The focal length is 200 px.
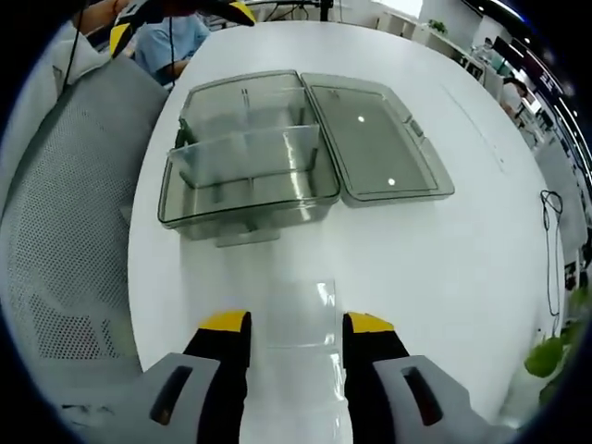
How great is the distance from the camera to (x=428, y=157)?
15.0 cm

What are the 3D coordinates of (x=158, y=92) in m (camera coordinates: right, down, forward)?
(-0.231, -0.223, 0.207)

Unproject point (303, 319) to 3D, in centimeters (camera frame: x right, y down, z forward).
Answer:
(0.5, 6.6, 12.8)

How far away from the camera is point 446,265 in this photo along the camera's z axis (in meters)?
0.142

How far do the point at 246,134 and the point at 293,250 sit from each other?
0.292 ft

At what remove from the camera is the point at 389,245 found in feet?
0.485

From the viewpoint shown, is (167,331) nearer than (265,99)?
Yes

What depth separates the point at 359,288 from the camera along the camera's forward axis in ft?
0.448

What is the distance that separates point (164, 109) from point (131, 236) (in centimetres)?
20.2

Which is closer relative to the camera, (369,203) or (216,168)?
(369,203)

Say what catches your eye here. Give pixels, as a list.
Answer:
- mesh chair (65, 260)
- clear short divider (301, 320)

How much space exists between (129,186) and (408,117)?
1.080 feet

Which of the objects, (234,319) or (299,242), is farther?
(299,242)

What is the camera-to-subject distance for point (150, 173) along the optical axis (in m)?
0.167

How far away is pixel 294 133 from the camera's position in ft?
0.402

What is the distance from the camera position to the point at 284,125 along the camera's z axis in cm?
18.3

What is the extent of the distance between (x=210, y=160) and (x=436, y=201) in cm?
21.3

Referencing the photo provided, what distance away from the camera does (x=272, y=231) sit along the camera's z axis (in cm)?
15.0
